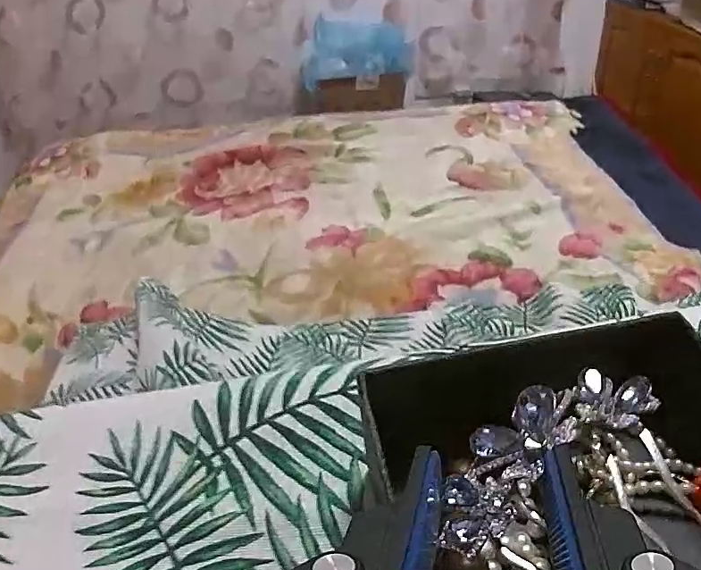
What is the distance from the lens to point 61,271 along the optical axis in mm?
822

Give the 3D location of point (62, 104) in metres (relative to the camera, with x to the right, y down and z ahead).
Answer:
(-1.110, -0.663, 1.769)

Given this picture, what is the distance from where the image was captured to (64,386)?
61.3cm

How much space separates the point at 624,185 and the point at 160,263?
2.851 feet

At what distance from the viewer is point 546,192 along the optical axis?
3.137ft

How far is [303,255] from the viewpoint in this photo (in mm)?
826

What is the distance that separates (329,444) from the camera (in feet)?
0.726

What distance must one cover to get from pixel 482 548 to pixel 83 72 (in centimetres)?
207.8

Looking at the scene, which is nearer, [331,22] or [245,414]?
[245,414]

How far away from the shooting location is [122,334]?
686 millimetres

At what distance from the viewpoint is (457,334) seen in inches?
25.73

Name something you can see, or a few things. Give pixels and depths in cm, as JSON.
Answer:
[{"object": "crystal hairpin", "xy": [496, 478], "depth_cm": 12.1}]

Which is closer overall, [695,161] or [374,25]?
[695,161]

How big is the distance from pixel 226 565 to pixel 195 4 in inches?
74.79

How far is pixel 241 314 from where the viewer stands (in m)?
0.722

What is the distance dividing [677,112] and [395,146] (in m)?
1.094

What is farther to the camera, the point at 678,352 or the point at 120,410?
the point at 120,410

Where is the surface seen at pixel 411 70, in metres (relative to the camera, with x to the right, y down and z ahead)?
(0.190, -0.789, 1.912)
